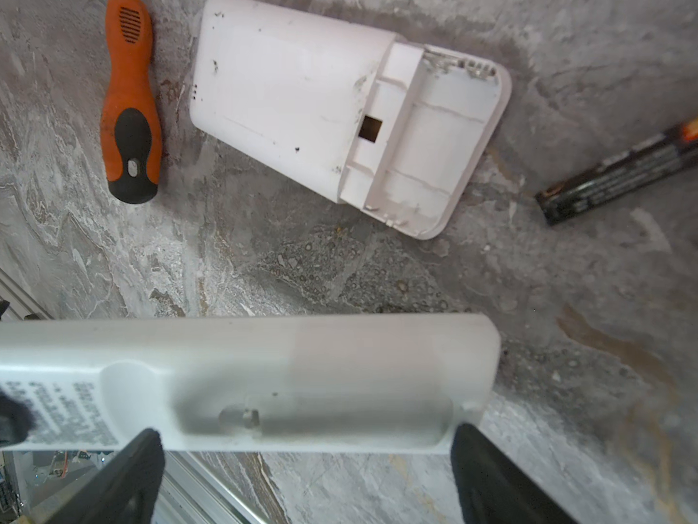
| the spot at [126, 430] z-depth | 4 inches |
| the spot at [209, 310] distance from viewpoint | 7 inches |
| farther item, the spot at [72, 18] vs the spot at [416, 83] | the spot at [72, 18] |
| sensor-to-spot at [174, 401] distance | 4 inches |
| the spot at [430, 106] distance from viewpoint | 4 inches |
